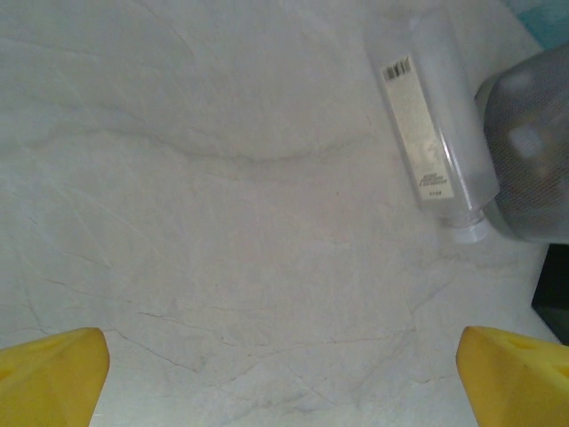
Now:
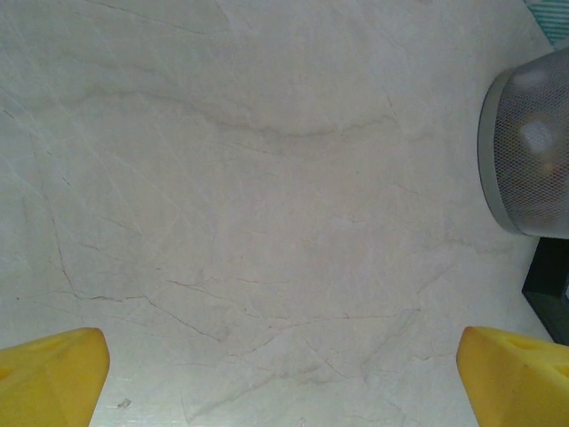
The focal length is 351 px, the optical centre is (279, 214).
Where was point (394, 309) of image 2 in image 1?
[386, 330]
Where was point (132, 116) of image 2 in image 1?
[98, 153]
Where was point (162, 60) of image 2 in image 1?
[127, 97]
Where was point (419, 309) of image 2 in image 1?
[414, 329]
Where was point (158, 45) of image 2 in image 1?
[123, 83]
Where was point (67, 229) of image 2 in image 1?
[33, 267]
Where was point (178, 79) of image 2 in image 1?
[144, 114]
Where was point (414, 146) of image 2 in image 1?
[399, 162]
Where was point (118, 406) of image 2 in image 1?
out of view
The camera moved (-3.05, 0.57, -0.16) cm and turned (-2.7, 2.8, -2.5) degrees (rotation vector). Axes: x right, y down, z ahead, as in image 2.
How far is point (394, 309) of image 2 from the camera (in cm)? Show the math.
Match in image 1: (386, 330)
Lens distortion: small
Corrected for the turn = (386, 330) rotated by (2.7, -2.8, 2.5) degrees = (361, 315)
Shift in x = 361 - 394 = -33 px
Pixels from centre = 361 - 279 = 82 px
Depth = (focal length × move right - pixels from centre × move ahead) / shift = (351 × (-3.05) - 82 × (-0.16)) / (-33) = (-1070.55 - (-13.12)) / (-33) = -1057.43 / (-33) = 32.0 cm
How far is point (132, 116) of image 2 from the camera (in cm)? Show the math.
Match in image 1: (98, 153)
Lens distortion: small
Corrected for the turn = (98, 153) rotated by (2.7, -2.8, 2.5) degrees = (77, 125)
Shift in x = 77 - 132 = -55 px
Pixels from centre = 77 - 279 = -202 px
Depth = (focal length × move right - pixels from centre × move ahead) / shift = (351 × (-3.05) - (-202) × (-0.16)) / (-55) = (-1070.55 - 32.32) / (-55) = -1102.87 / (-55) = 20.1 cm
